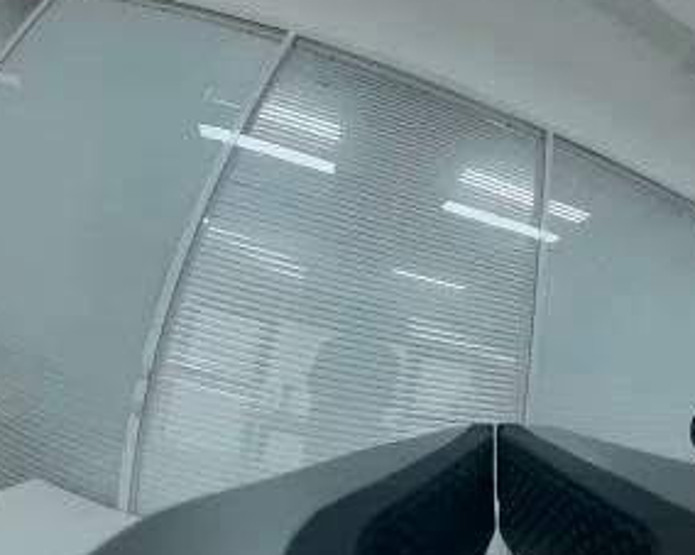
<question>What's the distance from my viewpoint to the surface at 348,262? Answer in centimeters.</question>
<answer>117.3 cm</answer>
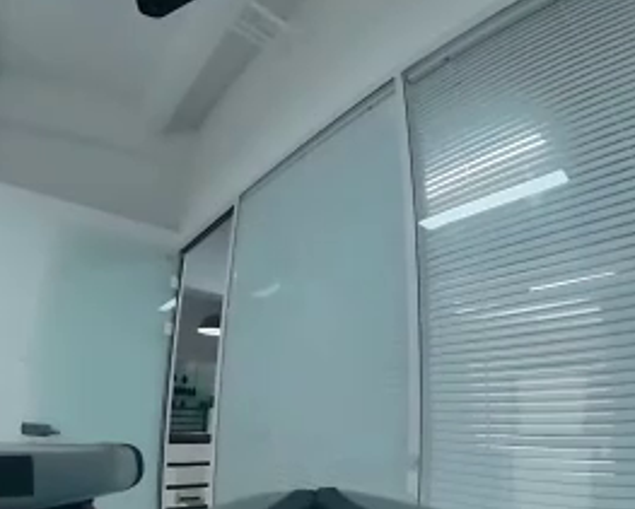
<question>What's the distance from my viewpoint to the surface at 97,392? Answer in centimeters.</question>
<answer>190.8 cm</answer>
